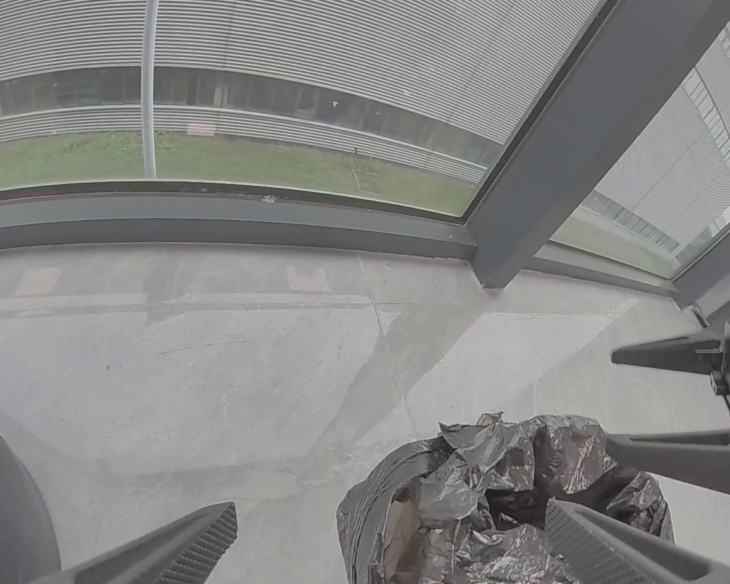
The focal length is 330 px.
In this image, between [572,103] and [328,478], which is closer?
[328,478]

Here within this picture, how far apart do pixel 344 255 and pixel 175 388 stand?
35.4 cm

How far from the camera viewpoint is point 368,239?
0.599m

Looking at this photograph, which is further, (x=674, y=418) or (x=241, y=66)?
(x=674, y=418)

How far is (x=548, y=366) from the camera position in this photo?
0.596 meters

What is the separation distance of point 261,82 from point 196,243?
0.257m

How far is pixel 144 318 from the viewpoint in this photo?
379 millimetres

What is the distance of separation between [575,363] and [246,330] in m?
0.674

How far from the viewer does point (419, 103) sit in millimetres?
497

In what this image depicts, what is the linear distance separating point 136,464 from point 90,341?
0.168 m

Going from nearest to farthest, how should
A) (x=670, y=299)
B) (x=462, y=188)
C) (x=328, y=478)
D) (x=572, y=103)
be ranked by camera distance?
1. (x=328, y=478)
2. (x=572, y=103)
3. (x=462, y=188)
4. (x=670, y=299)

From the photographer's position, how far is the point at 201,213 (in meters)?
0.471

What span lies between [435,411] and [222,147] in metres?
0.516

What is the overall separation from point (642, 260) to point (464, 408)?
1196mm

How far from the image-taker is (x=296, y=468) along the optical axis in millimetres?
326

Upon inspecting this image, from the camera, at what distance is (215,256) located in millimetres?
484

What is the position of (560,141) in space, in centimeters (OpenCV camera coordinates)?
(31.7, -26.1, 47.4)

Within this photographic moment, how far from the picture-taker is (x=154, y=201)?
0.455 meters

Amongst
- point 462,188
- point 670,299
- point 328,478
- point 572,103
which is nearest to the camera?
point 328,478

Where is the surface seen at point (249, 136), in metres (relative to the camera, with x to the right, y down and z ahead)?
(-0.178, -0.244, 0.481)

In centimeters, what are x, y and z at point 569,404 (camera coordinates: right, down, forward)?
(40.6, 21.3, 54.7)

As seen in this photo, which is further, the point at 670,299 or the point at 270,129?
the point at 670,299

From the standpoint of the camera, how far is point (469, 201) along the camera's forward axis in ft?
2.205
